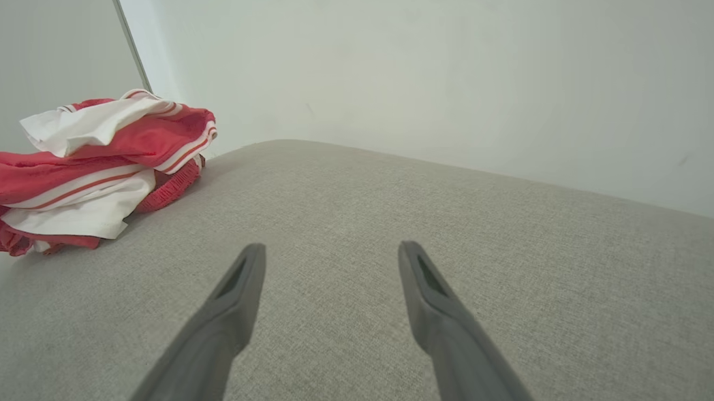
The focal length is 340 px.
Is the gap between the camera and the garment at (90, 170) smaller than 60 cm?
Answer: Yep.
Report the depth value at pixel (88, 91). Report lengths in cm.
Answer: 85.6
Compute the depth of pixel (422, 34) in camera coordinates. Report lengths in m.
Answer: 0.526
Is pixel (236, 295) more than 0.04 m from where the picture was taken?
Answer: Yep.
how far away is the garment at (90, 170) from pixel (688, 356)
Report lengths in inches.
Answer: 18.0
